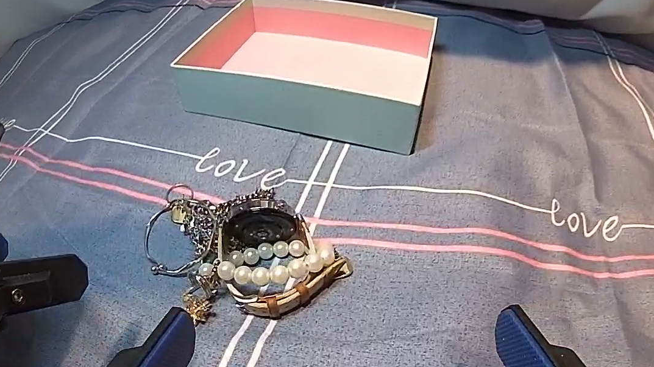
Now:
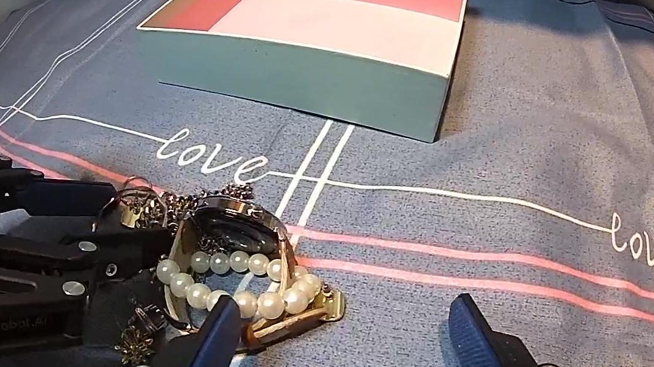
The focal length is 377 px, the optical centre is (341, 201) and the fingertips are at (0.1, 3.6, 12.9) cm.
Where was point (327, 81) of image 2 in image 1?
[327, 110]
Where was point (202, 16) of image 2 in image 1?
[217, 55]
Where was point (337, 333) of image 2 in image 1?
[351, 287]
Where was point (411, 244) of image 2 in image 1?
[398, 225]
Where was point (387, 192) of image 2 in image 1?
[378, 190]
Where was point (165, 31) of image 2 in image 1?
[193, 69]
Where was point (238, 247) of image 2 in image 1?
[269, 237]
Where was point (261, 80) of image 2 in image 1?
[274, 110]
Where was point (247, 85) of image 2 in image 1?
[263, 114]
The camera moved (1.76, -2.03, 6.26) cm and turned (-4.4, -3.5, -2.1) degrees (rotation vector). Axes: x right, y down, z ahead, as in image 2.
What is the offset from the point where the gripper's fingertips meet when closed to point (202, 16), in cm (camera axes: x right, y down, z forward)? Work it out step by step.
Same point in image 1: (217, 55)
Lens distortion: too large to triangulate
Depth by eye ~ 25.6 cm
Right of the camera ~ -11.0 cm
Down from the camera ~ -14.6 cm
Offset = (right, down, depth) - fingertips = (-11.0, -14.6, 25.6) - (0.1, 3.6, 12.9) = (-11.1, -18.2, 12.7) cm
Would closing now pinch that exact spot? no
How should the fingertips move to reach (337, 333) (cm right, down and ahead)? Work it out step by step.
Same point in image 1: (351, 287)
Lens distortion: small
Without the rotation = (351, 287) rotated by (4.4, 3.5, 2.1) degrees = (371, 258)
Shift in y = 258 - 333 = -75 px
Pixels from centre = 258 - 201 = 57 px
Depth = (focal length * move down - pixels from centre * move ahead) / shift = (377 * (-2.03) - 57 * 6.26) / (-75) = (-765.31 - 356.82) / (-75) = -1122.13 / (-75) = 15.0 cm
Right of the camera ~ -0.2 cm
Down from the camera ~ 5.5 cm
Offset = (right, down, depth) - fingertips = (-0.2, 5.5, 15.0) - (0.1, 3.6, 12.9) = (-0.3, 1.9, 2.1) cm
Would closing now pinch that exact spot? no
